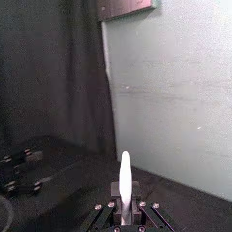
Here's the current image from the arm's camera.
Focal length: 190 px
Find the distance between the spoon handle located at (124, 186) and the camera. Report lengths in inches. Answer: 5.7 in
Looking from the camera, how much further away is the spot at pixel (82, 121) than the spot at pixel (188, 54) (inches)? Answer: 10.0 in
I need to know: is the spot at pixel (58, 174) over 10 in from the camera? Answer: yes
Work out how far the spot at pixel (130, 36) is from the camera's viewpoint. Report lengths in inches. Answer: 30.6 in
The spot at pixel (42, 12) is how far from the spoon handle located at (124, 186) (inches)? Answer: 31.1 in
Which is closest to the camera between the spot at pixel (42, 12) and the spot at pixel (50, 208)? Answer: the spot at pixel (50, 208)
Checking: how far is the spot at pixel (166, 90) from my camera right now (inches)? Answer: 29.3 in
